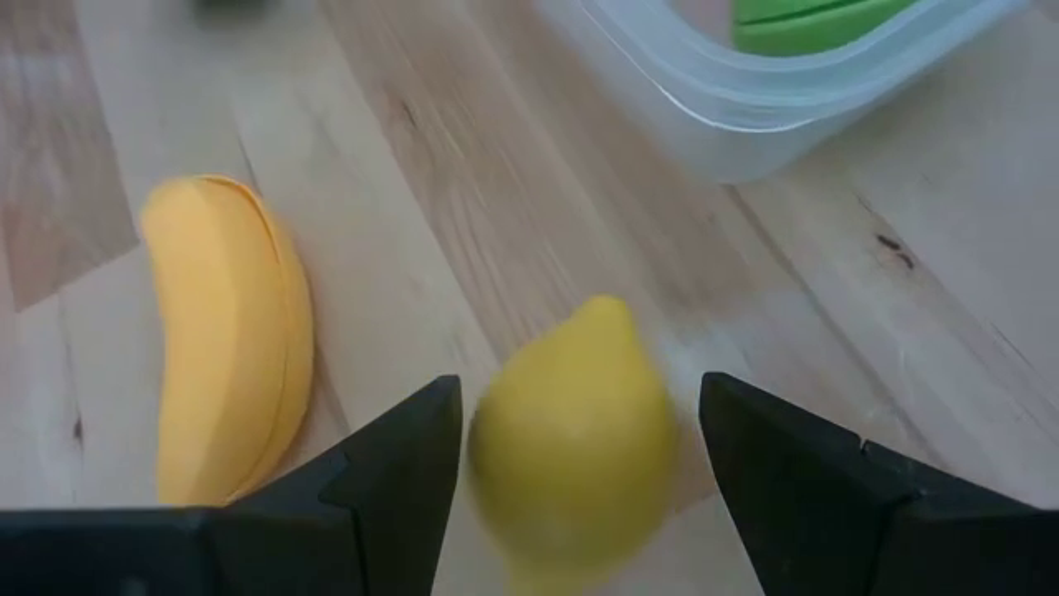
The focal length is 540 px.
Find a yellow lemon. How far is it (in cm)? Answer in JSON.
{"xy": [575, 437], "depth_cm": 9.6}
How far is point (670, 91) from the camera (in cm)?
8.5
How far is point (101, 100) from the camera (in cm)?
19.6
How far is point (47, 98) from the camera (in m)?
0.20
